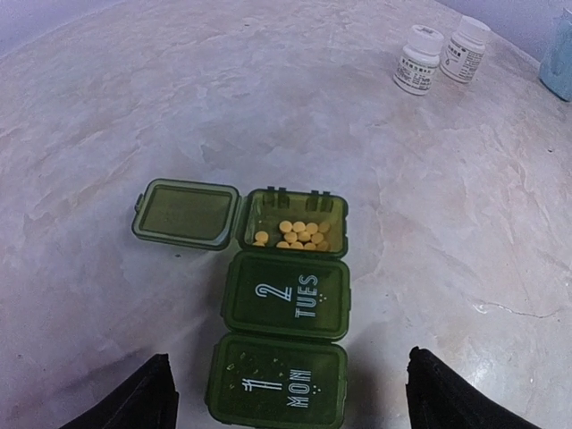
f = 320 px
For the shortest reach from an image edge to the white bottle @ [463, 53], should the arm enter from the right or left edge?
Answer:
right
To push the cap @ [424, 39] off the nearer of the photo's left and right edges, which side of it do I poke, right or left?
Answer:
left
